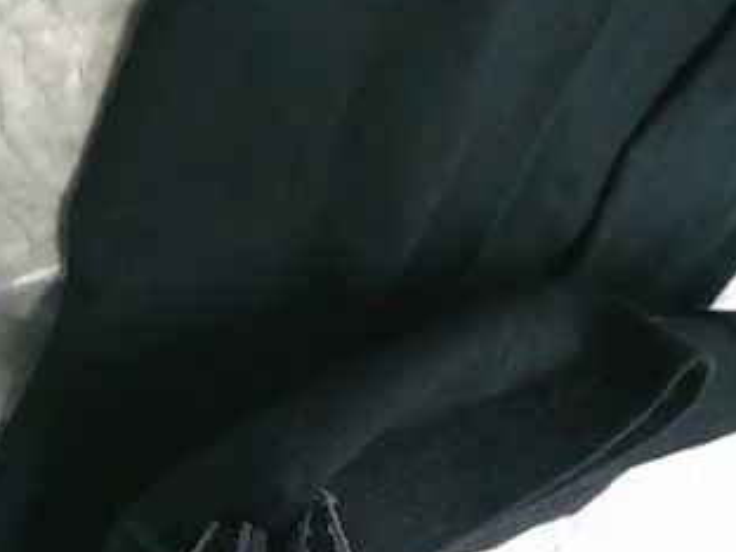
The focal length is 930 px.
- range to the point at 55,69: 15 cm
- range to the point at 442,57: 19 cm
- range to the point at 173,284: 18 cm
